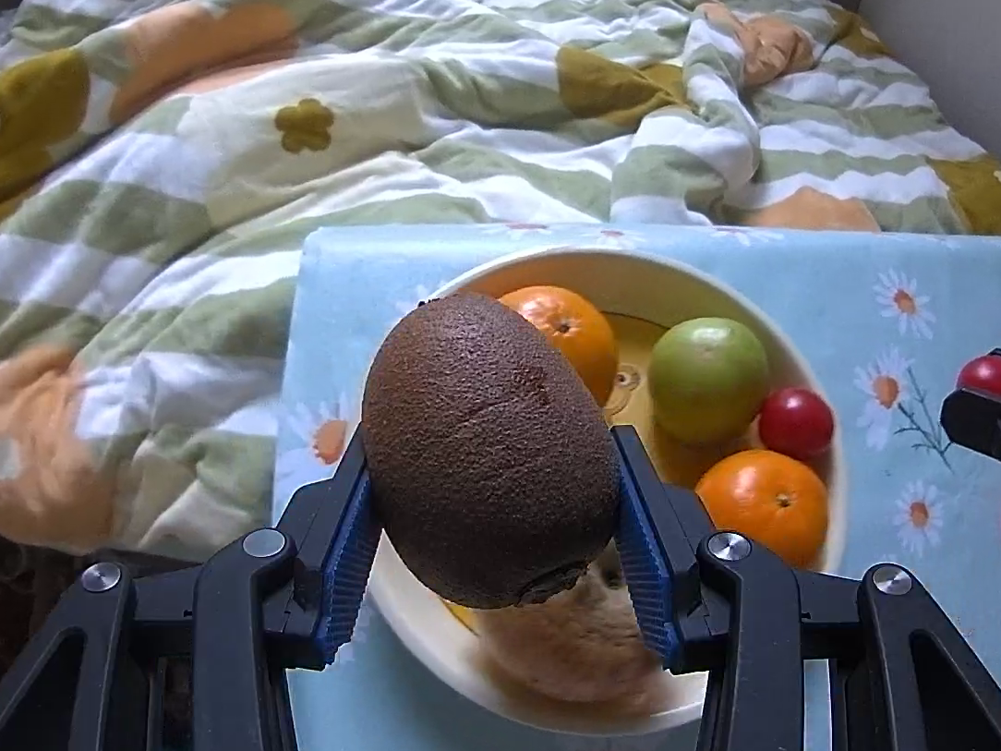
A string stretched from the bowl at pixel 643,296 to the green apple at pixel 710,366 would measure 0.061 m.
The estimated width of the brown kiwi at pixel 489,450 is 0.045 m.
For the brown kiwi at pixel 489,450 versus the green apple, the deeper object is the green apple.
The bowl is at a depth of 0.255 m.
